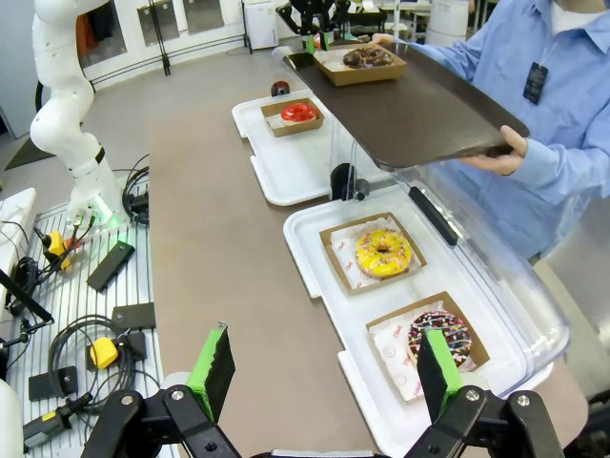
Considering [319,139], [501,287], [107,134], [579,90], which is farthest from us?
[107,134]

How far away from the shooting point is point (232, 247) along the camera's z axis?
62.3 cm

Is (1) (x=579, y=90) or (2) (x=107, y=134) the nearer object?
(1) (x=579, y=90)

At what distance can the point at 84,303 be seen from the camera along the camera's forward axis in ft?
2.36

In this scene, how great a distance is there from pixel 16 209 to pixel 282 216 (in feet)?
3.17

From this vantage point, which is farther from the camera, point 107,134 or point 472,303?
point 107,134

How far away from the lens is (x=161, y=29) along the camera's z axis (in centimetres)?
336.6

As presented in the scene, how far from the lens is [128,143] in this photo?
2526 millimetres

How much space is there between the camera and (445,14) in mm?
2514

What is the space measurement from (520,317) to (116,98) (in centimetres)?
407.1

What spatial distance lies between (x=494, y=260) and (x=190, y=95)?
3278 mm

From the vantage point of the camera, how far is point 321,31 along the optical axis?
53.2 cm

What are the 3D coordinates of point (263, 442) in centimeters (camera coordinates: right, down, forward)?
(-5.6, 27.1, 40.1)

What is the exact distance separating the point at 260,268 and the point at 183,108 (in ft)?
9.03

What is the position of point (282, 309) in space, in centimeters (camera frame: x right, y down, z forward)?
(-3.6, 11.3, 53.4)

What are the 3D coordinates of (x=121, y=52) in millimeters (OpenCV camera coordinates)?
(-2229, -2235, 3341)

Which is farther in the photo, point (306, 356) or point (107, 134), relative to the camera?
point (107, 134)

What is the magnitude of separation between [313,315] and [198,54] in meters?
4.31

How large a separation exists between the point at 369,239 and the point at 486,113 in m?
0.29

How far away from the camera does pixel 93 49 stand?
313.6cm

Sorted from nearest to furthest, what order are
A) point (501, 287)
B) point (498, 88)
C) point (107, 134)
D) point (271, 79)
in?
point (501, 287)
point (498, 88)
point (107, 134)
point (271, 79)

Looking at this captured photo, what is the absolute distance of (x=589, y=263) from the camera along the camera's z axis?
1.51 m

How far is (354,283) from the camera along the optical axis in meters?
0.55
